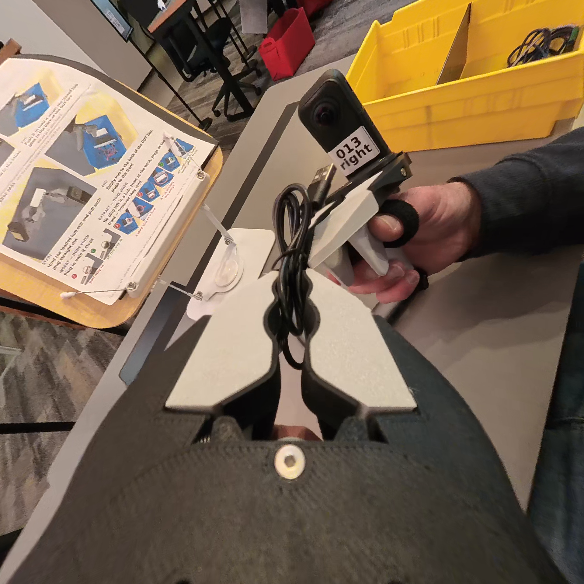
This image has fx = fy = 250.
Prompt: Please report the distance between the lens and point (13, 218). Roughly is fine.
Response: ~13 in

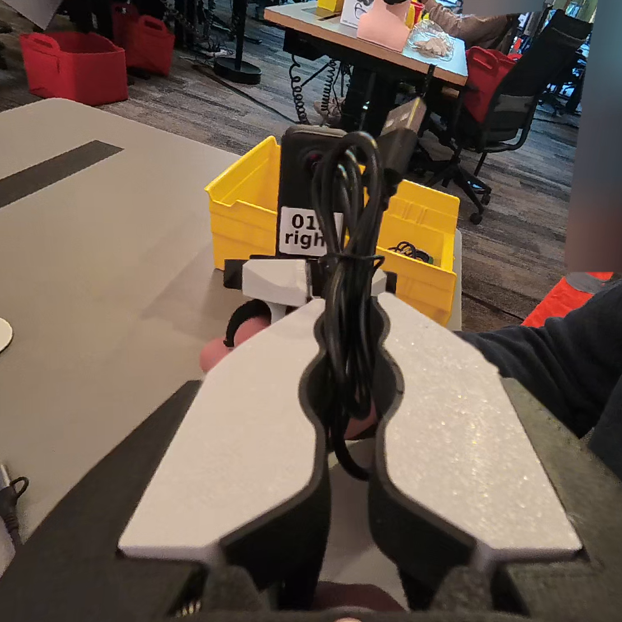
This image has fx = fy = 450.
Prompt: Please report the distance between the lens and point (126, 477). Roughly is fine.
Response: ~3 in

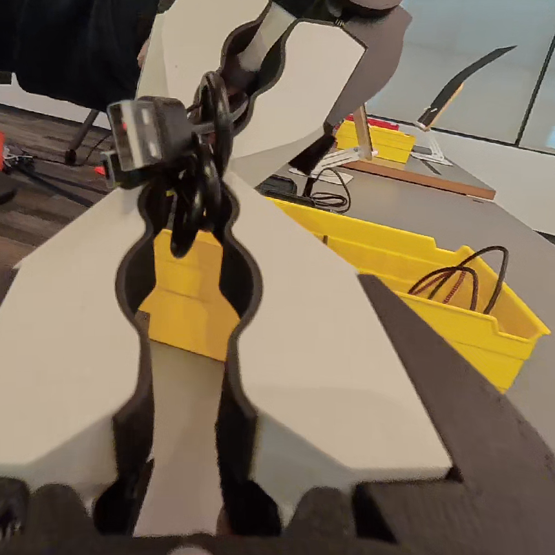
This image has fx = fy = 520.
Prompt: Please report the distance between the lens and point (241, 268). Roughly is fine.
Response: ~4 in

